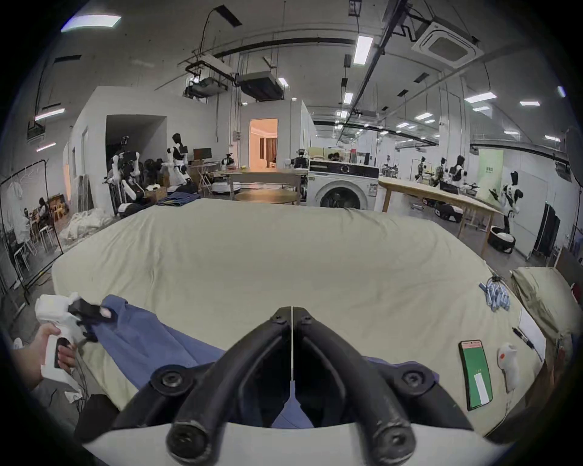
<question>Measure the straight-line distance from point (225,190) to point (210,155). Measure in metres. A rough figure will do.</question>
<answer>2.45 metres</answer>
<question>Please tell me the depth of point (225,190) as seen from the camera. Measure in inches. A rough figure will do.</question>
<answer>147 inches</answer>
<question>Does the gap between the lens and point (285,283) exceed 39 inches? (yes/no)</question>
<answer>No</answer>
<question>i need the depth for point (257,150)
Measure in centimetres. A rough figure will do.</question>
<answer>651 centimetres</answer>
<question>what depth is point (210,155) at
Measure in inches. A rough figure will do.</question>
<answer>199 inches</answer>
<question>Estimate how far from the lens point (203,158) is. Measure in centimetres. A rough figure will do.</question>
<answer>479 centimetres</answer>
